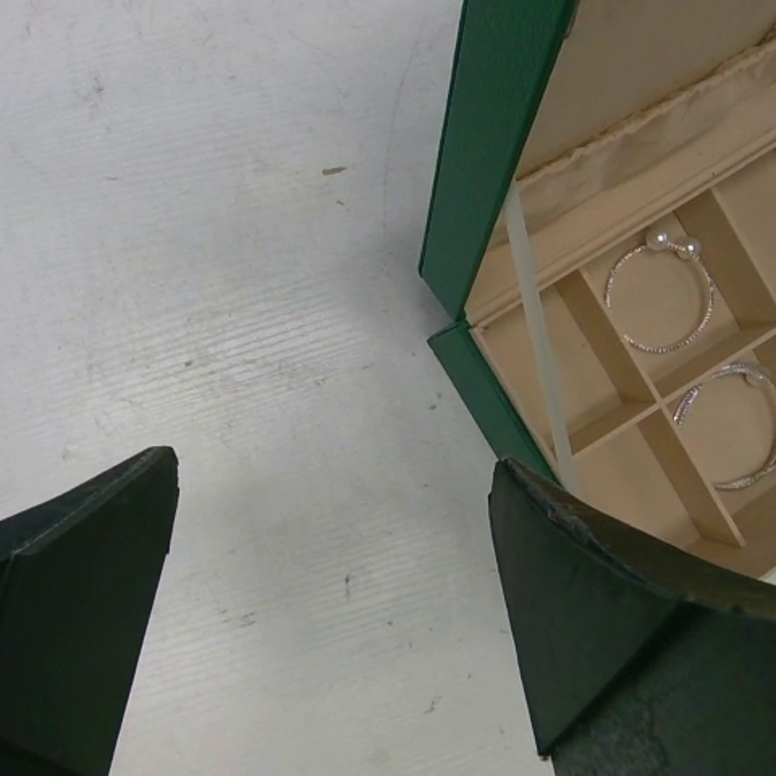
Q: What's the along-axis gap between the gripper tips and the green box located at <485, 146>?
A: around 7.5 centimetres
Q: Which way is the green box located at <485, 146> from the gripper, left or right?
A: right
